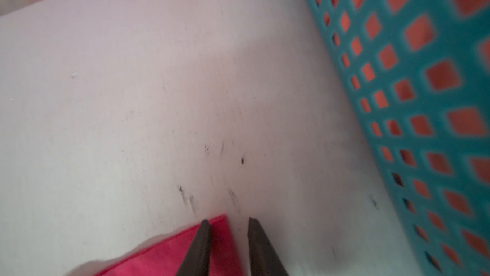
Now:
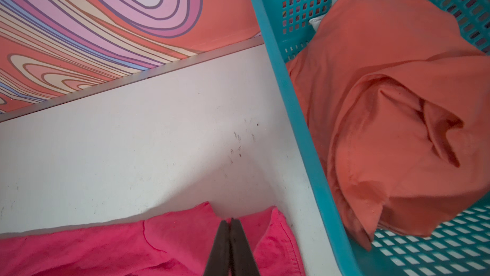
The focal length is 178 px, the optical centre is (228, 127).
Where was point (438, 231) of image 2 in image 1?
out of view
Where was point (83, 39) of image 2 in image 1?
out of view
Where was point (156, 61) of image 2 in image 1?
out of view
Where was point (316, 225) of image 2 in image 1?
out of view
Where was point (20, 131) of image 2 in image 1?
out of view
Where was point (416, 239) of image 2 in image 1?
out of view
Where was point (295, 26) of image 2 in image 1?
out of view
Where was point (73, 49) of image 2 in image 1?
out of view
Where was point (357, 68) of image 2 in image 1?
out of view
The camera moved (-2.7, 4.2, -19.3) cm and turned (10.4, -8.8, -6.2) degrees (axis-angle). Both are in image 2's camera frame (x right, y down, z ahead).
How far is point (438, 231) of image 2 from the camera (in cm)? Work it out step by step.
Same point in image 1: out of view, so can't triangulate
Depth by eye ~ 17.1 cm
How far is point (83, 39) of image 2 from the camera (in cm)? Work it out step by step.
Same point in image 1: out of view, so can't triangulate
Depth by eye ~ 32.4 cm
